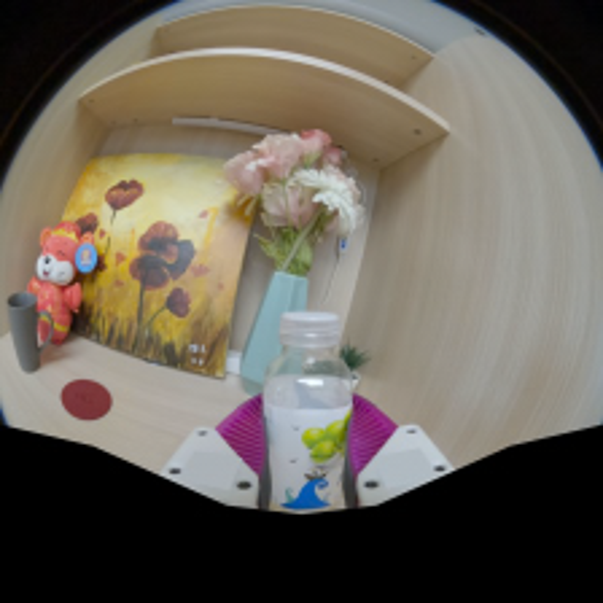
**Question:** Locate the table with one point. It may not be in the frame, in which case answer 'null'.
**Answer:** (x=162, y=405)

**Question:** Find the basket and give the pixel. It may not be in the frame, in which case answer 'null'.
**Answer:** null

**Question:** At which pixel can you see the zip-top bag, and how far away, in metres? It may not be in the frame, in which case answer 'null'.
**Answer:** null

